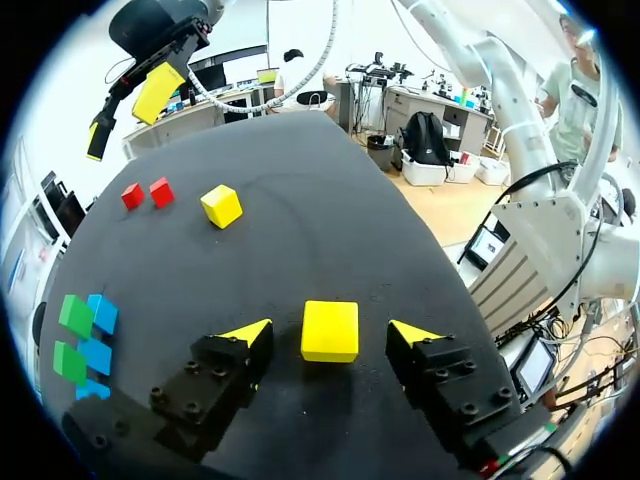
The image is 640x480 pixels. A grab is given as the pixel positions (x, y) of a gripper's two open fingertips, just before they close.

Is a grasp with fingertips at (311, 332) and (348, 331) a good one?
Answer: No

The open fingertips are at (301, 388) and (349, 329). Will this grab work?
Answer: No

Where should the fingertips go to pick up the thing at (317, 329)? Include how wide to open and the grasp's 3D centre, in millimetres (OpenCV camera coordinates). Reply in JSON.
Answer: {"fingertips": [[289, 335], [369, 340]], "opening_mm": 51, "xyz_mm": [0, 60, 123]}

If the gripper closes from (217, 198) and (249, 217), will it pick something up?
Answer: Yes

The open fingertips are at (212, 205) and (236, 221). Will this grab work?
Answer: Yes

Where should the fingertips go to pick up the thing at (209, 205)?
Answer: [[207, 234], [250, 200]]

